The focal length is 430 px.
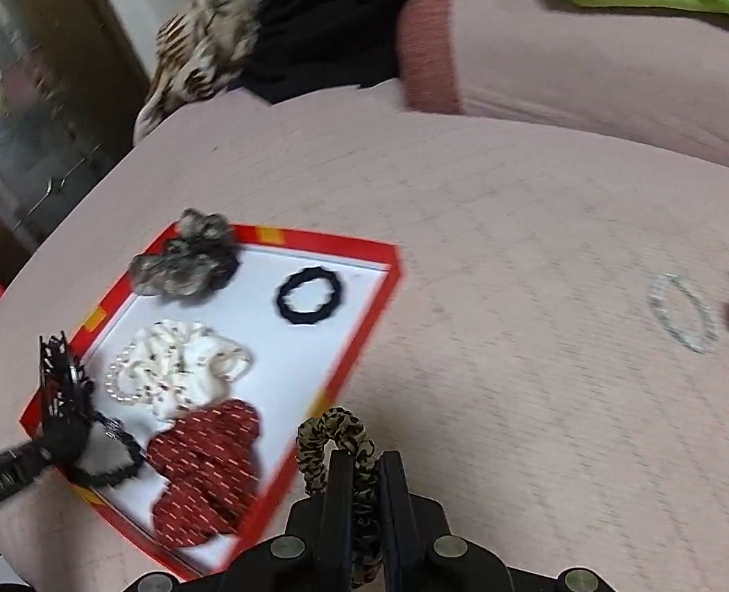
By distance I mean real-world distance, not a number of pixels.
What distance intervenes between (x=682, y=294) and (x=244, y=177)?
0.49 m

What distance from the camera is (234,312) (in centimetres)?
33.9

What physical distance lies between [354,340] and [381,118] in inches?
15.19

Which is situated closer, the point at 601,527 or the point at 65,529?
the point at 601,527

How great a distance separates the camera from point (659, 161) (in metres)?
0.38

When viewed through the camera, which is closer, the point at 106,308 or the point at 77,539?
the point at 77,539

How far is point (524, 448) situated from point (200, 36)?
870 mm

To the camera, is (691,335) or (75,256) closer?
(691,335)

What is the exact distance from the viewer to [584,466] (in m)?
0.21

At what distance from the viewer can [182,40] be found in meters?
0.68

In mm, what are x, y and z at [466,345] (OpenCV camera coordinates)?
(68, 32, 279)

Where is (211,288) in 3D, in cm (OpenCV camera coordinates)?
(-13.6, -0.9, 36.7)

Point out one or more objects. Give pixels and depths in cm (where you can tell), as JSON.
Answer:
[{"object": "pink bed cover", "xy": [609, 429], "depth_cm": 21.6}, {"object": "leopard-print scrunchie", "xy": [333, 429], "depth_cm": 12.6}, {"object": "pale bead bracelet", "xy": [682, 312]}]

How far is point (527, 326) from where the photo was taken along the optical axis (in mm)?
278

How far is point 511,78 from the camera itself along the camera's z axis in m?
0.47

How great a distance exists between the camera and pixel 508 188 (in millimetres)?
382

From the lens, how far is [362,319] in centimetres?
28.5

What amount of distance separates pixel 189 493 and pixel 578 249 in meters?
0.33
